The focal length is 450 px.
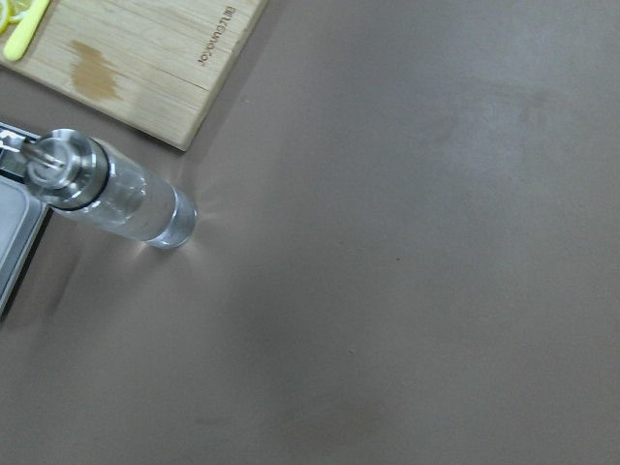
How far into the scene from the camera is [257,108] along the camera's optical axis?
460 mm

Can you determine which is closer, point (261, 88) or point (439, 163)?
point (439, 163)

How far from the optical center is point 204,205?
1.472ft

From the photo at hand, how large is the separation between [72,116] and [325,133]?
27.5 centimetres

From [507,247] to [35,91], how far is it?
20.37 inches

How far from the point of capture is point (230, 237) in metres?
0.440

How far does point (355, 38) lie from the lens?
0.461 m

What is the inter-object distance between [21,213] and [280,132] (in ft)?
0.855

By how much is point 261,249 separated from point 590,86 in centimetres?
35.2

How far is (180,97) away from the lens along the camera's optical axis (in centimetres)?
45.2

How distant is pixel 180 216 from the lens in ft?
1.357

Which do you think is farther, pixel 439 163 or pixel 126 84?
pixel 126 84

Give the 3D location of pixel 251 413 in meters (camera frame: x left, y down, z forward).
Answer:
(0.055, 0.167, 0.411)

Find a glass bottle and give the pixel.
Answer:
(107, 188)

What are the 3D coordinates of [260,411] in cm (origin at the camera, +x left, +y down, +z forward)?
(4.7, 16.5, 41.1)

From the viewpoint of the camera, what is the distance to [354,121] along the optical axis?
44.7 centimetres

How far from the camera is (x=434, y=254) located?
417 mm

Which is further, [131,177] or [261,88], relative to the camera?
[261,88]
